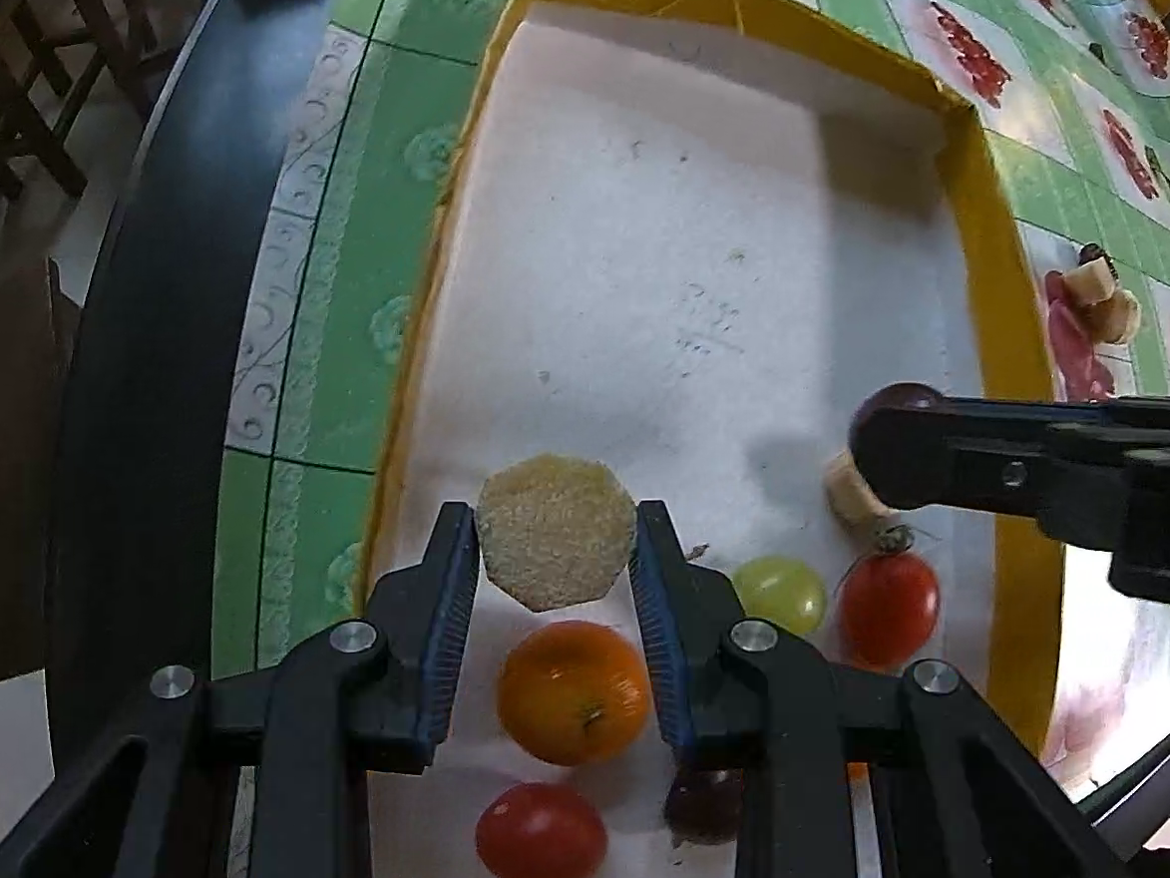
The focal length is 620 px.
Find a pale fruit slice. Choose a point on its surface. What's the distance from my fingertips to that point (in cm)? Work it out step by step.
Where the fingertips would meet: at (550, 521), depth ≈ 13.1 cm
Pale fruit slice: at (557, 520), depth ≈ 11.3 cm
Forward = object depth - fingertip depth = 11.3 - 13.1 = -1.8 cm
Right of the fingertips ≈ 0.1 cm
Down from the fingertips ≈ -0.5 cm
Straight-line distance = √(forward² + right² + down²) = √((-1.8)² + 0.1² + (-0.5)²) = 1.9 cm
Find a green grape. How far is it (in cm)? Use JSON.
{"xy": [778, 588], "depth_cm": 14.2}
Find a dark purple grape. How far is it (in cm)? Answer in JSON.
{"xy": [706, 799], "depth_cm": 12.2}
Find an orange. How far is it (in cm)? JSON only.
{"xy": [573, 686], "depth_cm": 11.7}
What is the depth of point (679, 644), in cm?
8.0
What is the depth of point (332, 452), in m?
0.149
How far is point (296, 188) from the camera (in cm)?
16.2
